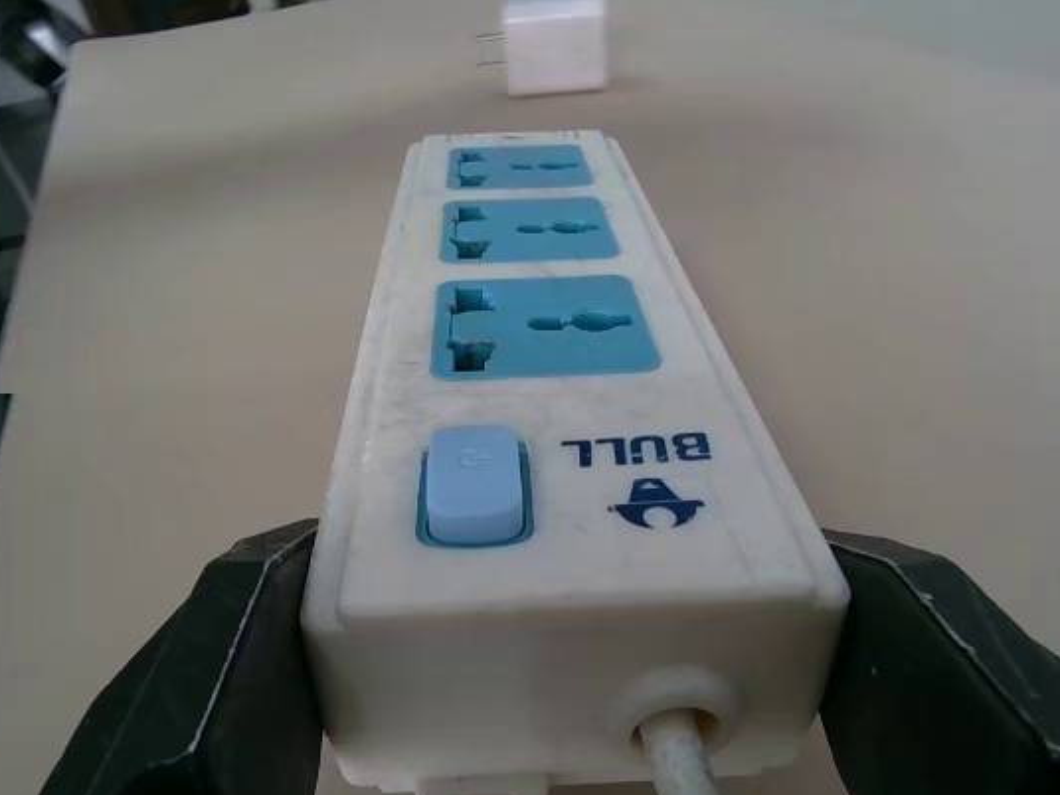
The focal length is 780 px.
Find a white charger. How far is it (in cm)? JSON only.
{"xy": [552, 44], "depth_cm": 33.8}
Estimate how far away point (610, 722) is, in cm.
8.3
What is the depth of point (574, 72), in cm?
34.6
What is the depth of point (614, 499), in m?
0.087
